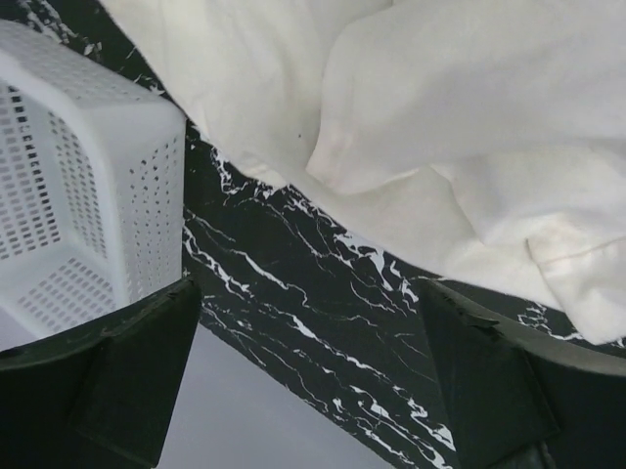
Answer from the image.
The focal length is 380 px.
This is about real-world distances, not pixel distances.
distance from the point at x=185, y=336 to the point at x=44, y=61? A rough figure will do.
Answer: 25cm
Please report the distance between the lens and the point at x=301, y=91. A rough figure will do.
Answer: 23cm
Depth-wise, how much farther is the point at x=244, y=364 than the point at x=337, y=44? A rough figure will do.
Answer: 25cm
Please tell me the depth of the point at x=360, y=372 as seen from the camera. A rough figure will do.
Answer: 35cm
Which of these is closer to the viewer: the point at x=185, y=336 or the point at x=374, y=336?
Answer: the point at x=185, y=336
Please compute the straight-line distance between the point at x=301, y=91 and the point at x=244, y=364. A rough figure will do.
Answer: 34cm
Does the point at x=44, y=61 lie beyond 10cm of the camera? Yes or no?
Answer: yes
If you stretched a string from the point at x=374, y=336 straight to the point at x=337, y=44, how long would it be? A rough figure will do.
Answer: 22cm
